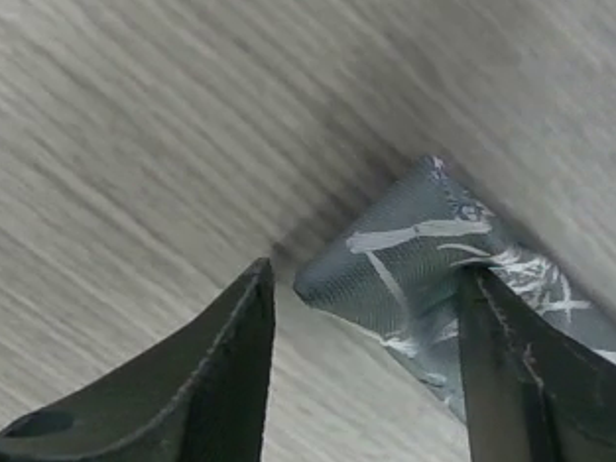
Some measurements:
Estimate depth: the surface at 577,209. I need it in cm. Roughly 14.7 cm.
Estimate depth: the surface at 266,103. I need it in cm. Roughly 14.1 cm.
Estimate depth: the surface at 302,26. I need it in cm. Roughly 13.5 cm.
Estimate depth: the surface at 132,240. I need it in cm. Roughly 15.3 cm.
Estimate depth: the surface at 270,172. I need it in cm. Roughly 14.6 cm.
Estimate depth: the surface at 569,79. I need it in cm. Roughly 13.7 cm.
